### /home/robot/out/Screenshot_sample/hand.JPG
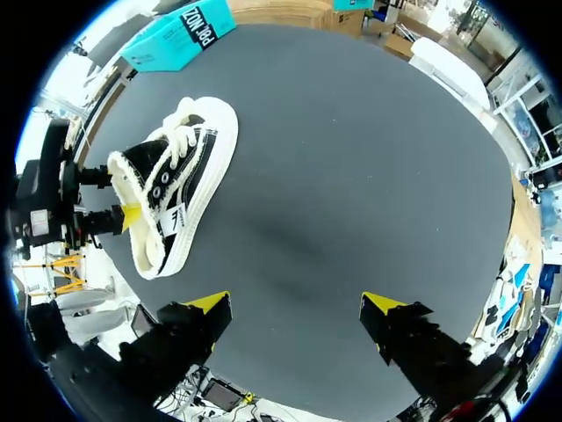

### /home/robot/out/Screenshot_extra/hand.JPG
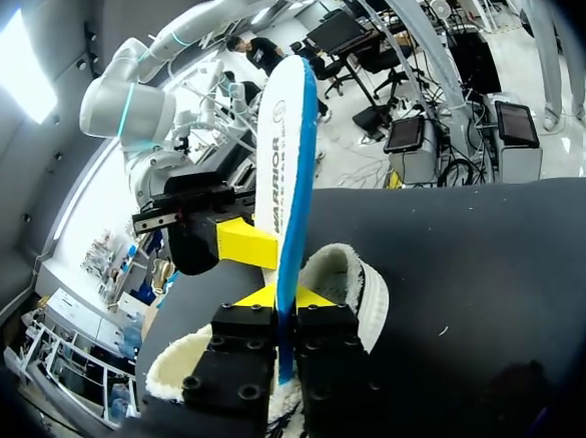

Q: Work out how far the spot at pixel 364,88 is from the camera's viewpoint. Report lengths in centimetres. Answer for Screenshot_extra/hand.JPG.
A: 141.6 cm.
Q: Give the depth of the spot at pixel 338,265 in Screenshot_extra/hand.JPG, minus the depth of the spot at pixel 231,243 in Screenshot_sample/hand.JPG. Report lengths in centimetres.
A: -4.6 cm.
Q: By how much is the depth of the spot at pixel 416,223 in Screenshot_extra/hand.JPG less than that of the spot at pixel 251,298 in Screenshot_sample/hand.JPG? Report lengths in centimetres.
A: 3.5 cm.
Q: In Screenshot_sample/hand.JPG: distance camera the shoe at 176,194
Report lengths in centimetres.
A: 17.6 cm.
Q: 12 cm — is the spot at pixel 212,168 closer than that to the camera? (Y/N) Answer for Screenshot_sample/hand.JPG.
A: N.
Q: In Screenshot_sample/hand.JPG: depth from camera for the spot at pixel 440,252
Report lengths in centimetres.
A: 19.3 cm.
